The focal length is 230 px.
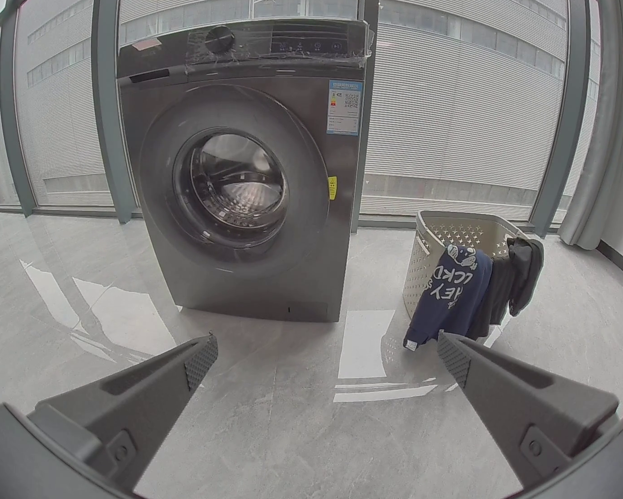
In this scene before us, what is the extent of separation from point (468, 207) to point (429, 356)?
1158 mm

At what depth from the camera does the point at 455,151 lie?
1172 millimetres

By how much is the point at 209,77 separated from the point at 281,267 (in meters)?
0.50

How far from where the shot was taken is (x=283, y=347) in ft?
2.34

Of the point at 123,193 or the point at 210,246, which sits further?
the point at 123,193

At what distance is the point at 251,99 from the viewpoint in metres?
0.41

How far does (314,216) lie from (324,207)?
33 millimetres

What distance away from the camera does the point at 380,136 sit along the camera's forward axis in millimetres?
1158

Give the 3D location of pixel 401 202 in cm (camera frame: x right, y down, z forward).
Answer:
(56.0, -28.1, 137.4)

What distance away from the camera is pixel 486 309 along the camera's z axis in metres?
0.58

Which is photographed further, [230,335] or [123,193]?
[123,193]

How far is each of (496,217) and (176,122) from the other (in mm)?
1064

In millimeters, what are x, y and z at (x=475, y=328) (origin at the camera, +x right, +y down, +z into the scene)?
(498, 258, 616)

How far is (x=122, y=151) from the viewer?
1181mm

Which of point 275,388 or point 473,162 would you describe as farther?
point 473,162

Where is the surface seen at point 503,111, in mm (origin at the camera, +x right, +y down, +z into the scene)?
(1172, -804, 1003)

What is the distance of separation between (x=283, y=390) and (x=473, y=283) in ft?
1.91

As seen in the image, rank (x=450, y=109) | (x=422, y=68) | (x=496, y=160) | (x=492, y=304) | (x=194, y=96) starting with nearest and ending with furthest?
(x=194, y=96) < (x=492, y=304) < (x=422, y=68) < (x=450, y=109) < (x=496, y=160)

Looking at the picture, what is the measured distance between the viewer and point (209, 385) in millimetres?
590

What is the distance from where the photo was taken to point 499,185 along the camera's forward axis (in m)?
1.27

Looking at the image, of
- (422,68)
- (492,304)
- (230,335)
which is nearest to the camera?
(492,304)

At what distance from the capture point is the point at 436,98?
1013 mm

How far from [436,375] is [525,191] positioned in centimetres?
156.2
